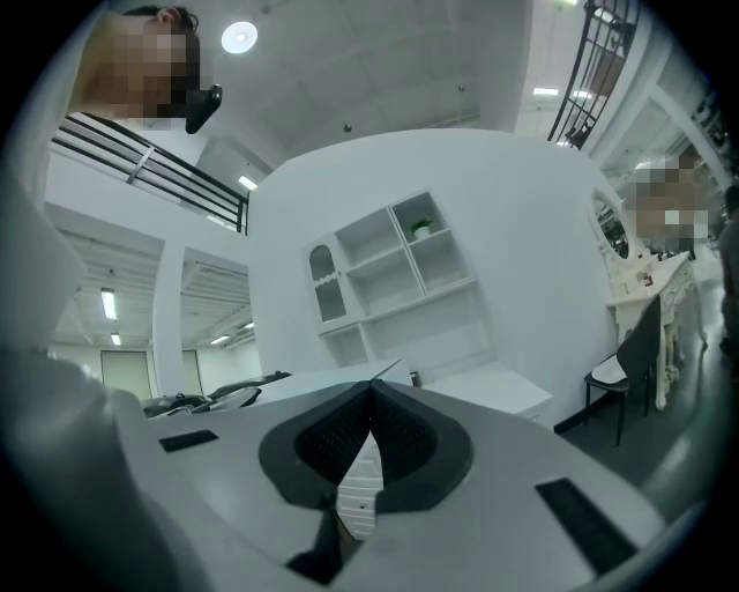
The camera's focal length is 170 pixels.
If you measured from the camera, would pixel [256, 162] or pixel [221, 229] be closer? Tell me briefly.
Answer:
pixel [221, 229]
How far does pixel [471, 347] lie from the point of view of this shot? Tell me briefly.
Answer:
Close to 0.97 meters.
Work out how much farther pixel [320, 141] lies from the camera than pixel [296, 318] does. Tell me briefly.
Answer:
Around 1.52 meters, I think.
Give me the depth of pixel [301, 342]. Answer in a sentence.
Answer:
The depth is 1.36 meters.
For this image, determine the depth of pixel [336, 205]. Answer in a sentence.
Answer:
The depth is 1.47 meters.
